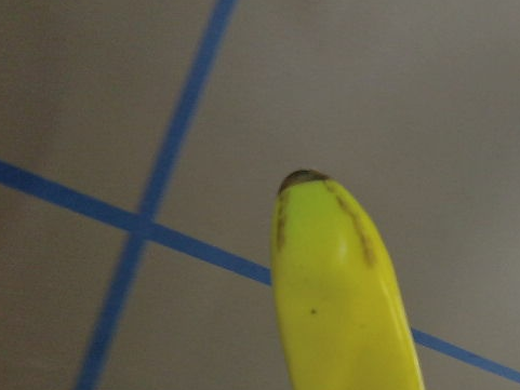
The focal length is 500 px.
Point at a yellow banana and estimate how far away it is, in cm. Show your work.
Position in the image: (349, 349)
Edge pixels: (285, 354), (409, 330)
Span in pixels = sqrt((409 - 285)^2 + (354 - 330)^2) = 126 px
True span: about 3.3 cm
Depth = focal length * true span / span in pixels = 500 * 3.3 / 126 = 13.1 cm
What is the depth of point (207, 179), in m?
0.294
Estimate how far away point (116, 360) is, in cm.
27.3
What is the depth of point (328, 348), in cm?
12.6
